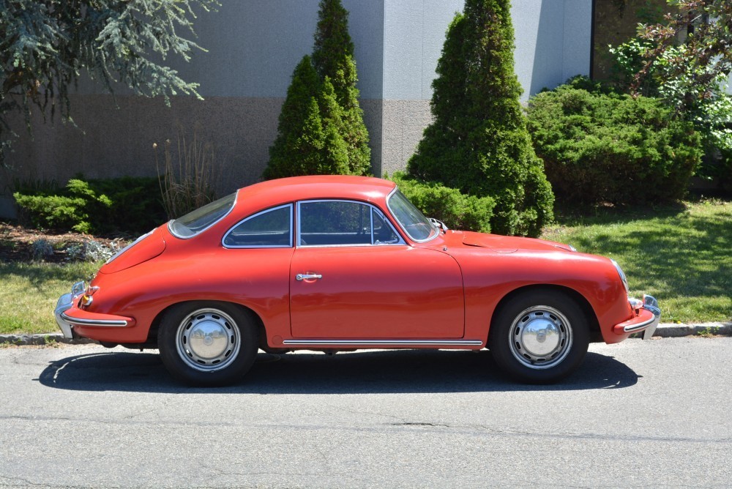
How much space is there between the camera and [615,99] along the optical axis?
14.0 metres

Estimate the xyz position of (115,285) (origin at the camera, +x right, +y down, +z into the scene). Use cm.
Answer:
(-184, 30, 613)

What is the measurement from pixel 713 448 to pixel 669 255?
5983mm

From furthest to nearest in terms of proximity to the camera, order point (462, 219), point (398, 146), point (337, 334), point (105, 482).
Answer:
point (398, 146) → point (462, 219) → point (337, 334) → point (105, 482)

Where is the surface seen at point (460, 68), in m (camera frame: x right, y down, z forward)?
(1.30, -2.41, 11.45)

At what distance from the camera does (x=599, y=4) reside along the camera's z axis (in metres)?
16.9

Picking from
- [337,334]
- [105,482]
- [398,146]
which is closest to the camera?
[105,482]

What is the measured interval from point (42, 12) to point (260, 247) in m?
5.54

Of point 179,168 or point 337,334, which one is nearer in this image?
point 337,334

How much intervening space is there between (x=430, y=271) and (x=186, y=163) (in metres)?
6.96

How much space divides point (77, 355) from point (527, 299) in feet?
12.5

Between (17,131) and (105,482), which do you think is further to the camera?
(17,131)

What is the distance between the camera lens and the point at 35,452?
16.1 ft

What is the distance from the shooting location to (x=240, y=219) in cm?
632

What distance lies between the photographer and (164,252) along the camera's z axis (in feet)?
20.6

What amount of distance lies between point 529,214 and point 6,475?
8078 millimetres

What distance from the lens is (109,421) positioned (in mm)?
5438

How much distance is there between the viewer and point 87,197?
1176 centimetres

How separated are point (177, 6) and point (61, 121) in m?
3.38

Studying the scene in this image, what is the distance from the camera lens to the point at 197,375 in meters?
6.09

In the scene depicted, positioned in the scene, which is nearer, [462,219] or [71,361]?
[71,361]

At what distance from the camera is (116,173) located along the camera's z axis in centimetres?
1324

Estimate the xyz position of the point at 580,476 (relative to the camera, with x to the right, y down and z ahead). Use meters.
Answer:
(1.16, 1.26, 4.53)
